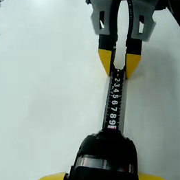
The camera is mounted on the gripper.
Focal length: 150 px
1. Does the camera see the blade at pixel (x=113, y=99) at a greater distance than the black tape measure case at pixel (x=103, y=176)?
Yep.
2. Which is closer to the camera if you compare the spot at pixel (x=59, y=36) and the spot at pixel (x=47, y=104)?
spot at pixel (x=47, y=104)
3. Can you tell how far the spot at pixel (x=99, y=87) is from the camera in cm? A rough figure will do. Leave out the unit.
23
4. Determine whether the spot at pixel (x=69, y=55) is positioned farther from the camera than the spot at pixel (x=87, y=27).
Nope.
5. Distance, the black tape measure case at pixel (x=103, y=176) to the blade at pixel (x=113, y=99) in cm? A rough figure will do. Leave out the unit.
13
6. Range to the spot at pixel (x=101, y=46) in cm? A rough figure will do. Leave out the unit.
20
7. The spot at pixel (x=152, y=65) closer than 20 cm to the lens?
Nope.
